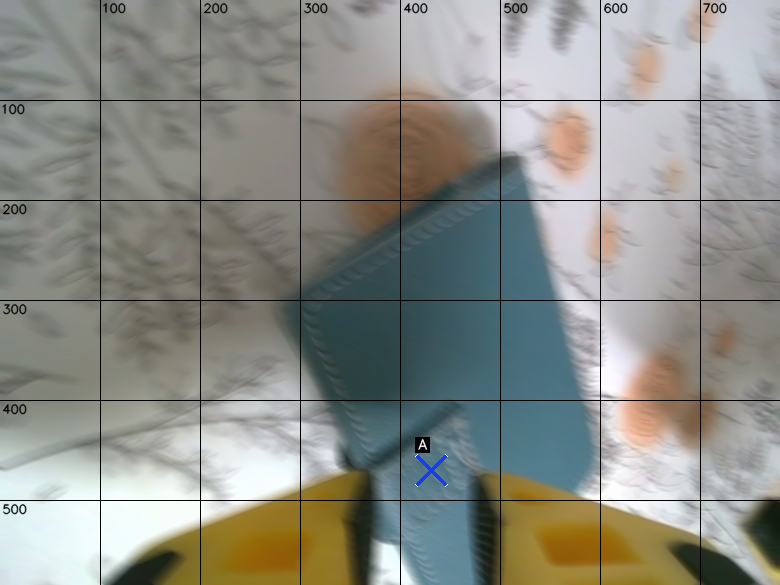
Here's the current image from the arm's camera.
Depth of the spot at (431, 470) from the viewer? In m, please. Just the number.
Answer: 0.114
